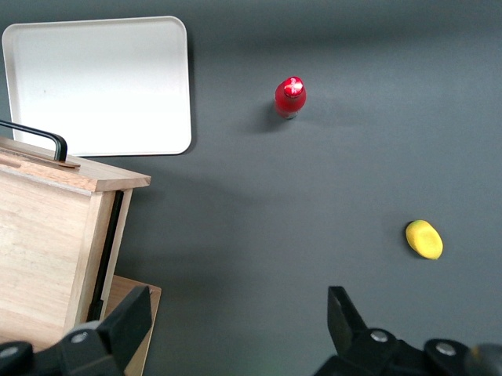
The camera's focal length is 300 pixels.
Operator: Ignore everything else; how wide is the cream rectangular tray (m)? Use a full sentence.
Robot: Width-wise, the cream rectangular tray comes in at 0.383 metres.
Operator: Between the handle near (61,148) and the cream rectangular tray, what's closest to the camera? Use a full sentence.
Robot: The handle near (61,148) and the cream rectangular tray differ in depth, and the closer of them is the handle.
